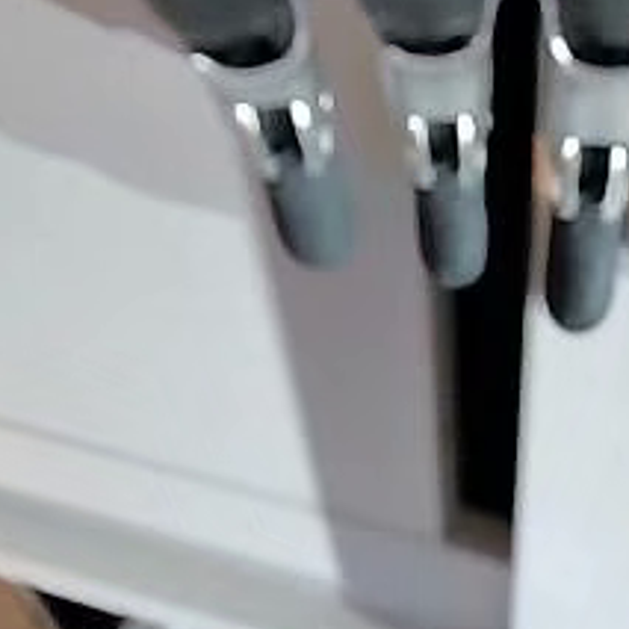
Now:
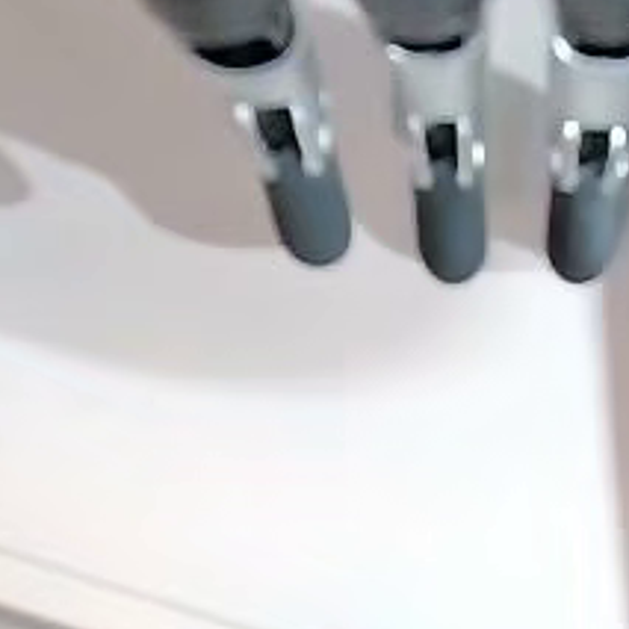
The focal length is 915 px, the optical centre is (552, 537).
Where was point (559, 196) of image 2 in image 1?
on the gripper
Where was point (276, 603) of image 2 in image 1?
out of view
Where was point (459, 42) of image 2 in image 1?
on the gripper
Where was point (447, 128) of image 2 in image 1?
on the gripper
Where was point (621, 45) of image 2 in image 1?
on the gripper
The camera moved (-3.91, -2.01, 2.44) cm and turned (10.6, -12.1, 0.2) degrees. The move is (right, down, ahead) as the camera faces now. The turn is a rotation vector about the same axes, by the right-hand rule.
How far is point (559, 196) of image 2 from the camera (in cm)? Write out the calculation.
Match in image 1: it moves with the camera, so can't triangulate
Estimated depth ≈ 15.8 cm
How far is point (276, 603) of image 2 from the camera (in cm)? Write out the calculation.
Match in image 1: out of view, so can't triangulate
Estimated depth ≈ 32.4 cm
